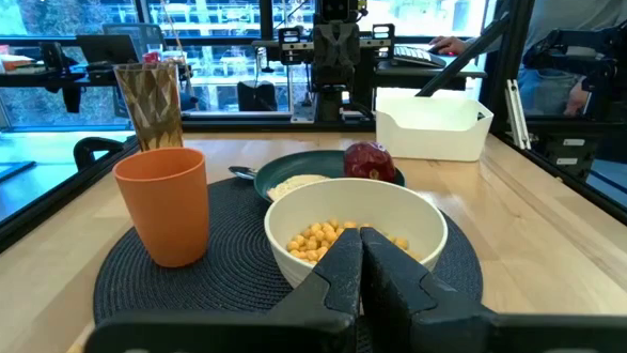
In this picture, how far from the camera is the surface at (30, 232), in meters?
around 0.409 m
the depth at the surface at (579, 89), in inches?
around 30.2 in
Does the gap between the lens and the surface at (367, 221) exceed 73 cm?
nope
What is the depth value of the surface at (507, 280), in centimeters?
around 32.1 cm
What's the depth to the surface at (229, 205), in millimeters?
around 456 mm
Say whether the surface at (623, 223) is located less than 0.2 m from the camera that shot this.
nope
